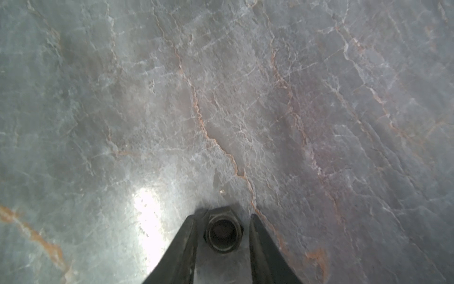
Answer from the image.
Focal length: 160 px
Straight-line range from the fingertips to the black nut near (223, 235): 0.005 meters.
